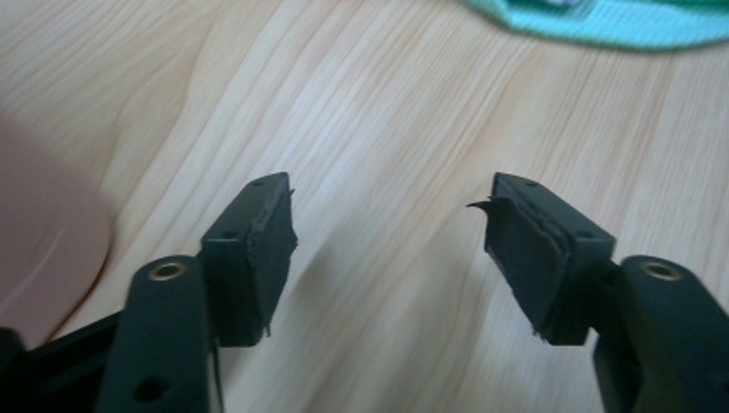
[request] Range to point <18, 117>? Reply in plain English.
[reply] Close to 14.2 cm.
[request] Range to point <563, 164>? Reply in plain English.
[reply] Close to 12.9 cm.
[request] Range to point <521, 155>? Reply in plain English.
[reply] Close to 13.1 cm.
[request] Range to point <621, 198>? Reply in plain English.
[reply] Close to 12.3 cm.
